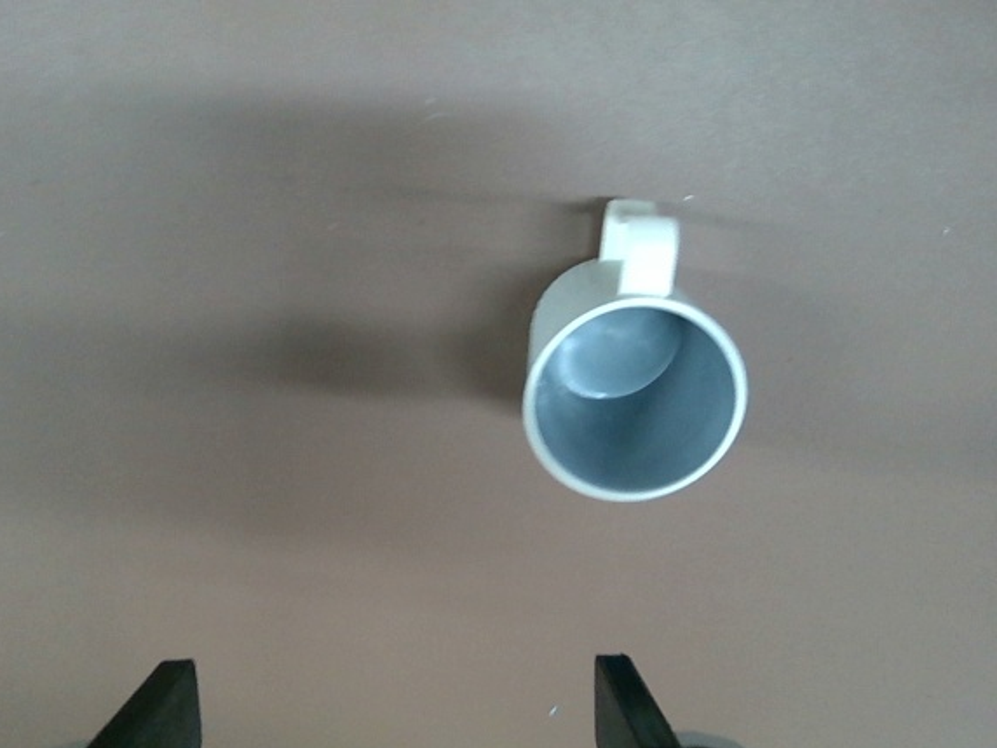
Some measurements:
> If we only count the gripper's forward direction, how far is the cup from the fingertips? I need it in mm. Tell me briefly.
189 mm from the fingertips.
